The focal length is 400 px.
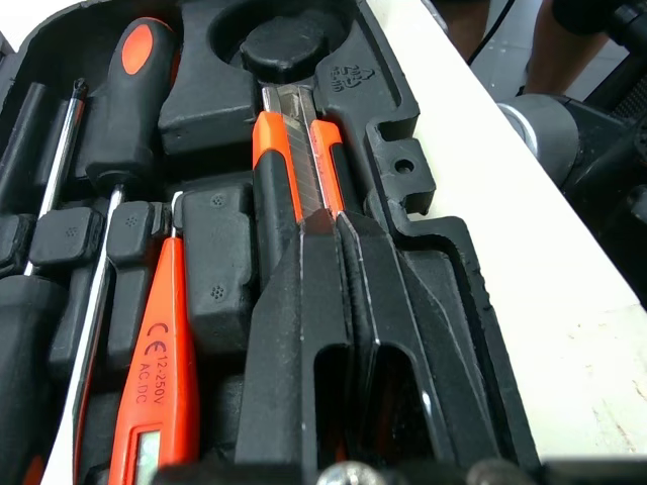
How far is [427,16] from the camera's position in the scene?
0.723ft

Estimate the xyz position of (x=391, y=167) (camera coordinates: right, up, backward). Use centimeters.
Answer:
(1.8, 2.0, -10.7)

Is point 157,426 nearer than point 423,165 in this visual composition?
Yes

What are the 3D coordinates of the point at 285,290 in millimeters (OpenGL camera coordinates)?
(-7, -8, -68)

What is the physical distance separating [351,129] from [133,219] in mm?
71

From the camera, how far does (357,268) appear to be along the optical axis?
0.232 ft

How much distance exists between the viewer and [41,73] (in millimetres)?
159

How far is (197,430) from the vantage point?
0.09 m

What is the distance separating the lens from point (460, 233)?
9.5cm

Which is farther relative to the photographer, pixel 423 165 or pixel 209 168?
pixel 209 168

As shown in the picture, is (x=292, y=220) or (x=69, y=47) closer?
(x=292, y=220)

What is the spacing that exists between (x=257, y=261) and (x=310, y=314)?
48 mm

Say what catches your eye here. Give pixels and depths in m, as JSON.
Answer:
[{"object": "tool case", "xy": [404, 172], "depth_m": 0.109}, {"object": "orange knife", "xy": [294, 152], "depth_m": 0.125}]

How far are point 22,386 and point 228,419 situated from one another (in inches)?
1.98

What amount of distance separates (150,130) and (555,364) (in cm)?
14.7

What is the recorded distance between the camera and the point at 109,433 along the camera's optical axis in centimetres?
9.7

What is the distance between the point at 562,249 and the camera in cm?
13.0

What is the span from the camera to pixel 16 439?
90 mm
